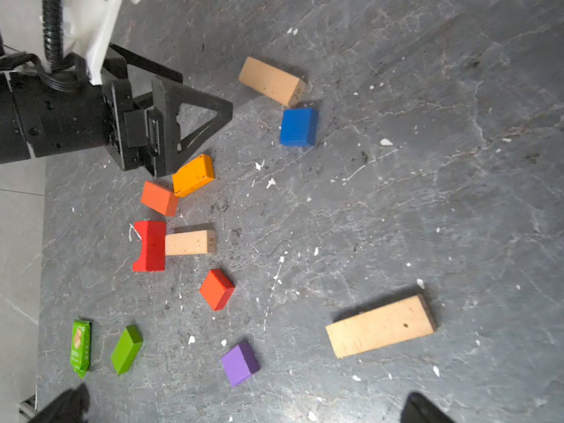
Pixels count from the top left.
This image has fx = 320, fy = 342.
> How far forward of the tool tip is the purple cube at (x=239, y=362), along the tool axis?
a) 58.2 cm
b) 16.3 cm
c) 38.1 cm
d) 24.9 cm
b)
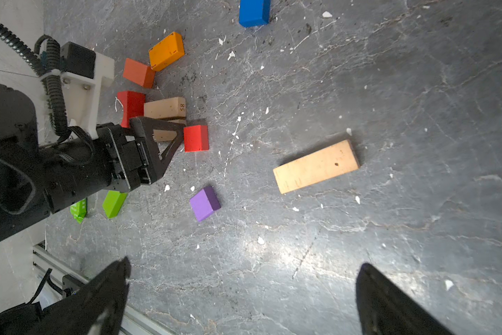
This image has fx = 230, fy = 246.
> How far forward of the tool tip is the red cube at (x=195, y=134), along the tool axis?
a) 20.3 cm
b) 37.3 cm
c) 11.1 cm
a)
